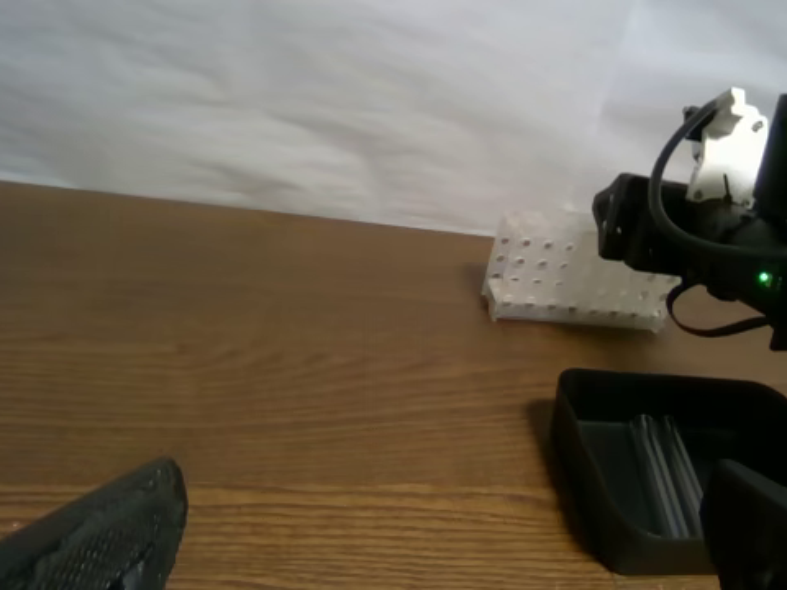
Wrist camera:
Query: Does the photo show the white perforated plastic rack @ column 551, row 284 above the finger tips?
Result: yes
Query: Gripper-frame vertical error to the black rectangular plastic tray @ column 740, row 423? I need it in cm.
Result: 19.5 cm down
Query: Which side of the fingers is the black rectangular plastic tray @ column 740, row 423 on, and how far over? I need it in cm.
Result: 21.5 cm to the right
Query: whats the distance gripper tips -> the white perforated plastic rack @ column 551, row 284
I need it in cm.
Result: ~42.0 cm
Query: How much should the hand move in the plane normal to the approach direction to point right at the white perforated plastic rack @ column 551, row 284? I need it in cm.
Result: 8.0 cm to the right / 14.0 cm down
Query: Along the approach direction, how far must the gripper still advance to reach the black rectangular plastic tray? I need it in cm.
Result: ~26.3 cm
